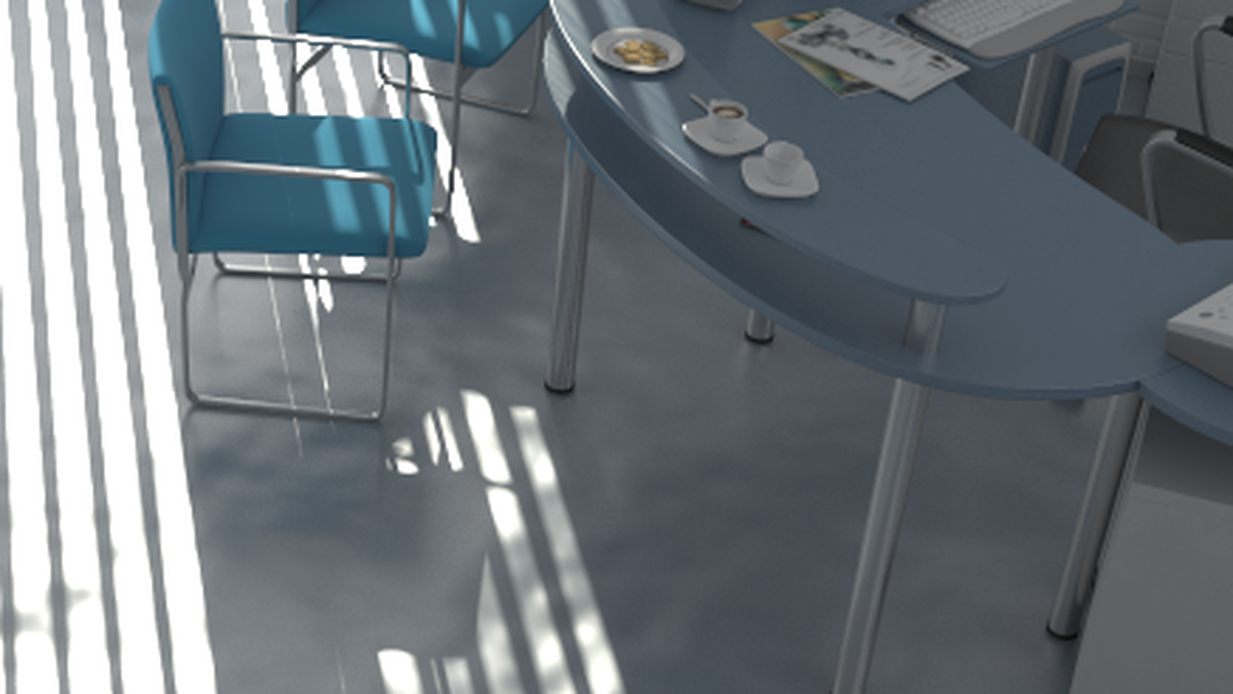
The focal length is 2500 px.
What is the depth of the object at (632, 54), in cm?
428.2
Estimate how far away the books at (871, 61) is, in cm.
466.5
